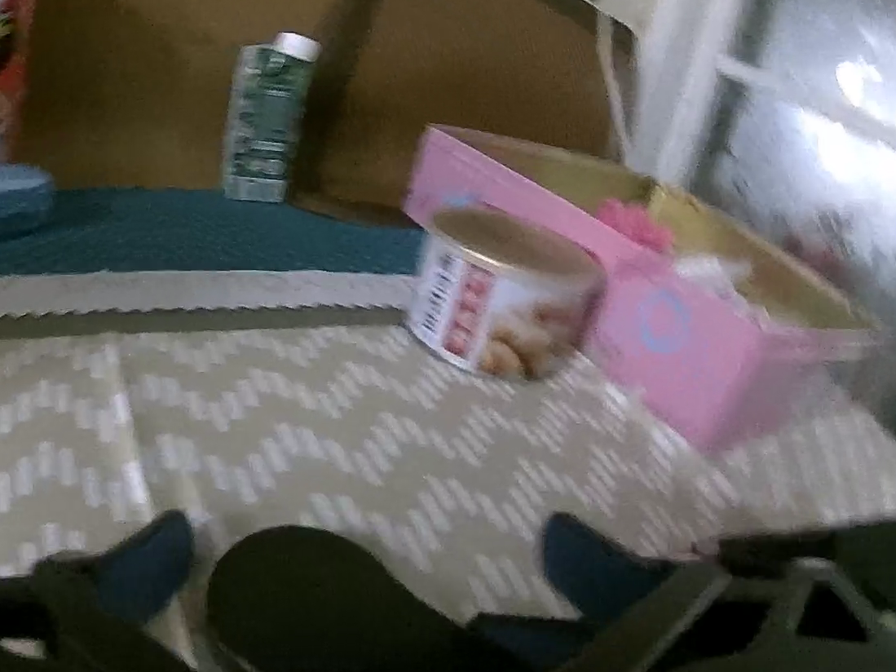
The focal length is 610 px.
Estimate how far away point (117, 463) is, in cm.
17.0
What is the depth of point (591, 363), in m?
0.294
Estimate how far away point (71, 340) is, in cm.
21.6
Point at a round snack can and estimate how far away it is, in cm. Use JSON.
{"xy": [503, 295], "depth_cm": 24.6}
